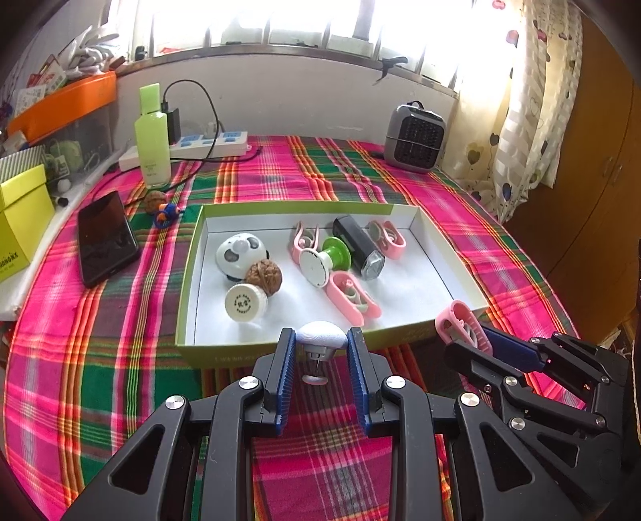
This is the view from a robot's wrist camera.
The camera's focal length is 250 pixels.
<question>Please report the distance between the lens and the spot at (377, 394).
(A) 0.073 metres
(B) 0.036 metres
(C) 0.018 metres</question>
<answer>(A) 0.073 metres</answer>
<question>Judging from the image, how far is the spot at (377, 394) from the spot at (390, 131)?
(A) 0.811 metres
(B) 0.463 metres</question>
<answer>(B) 0.463 metres</answer>
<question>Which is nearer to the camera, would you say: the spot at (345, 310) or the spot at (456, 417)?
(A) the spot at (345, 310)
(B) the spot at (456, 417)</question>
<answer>(B) the spot at (456, 417)</answer>
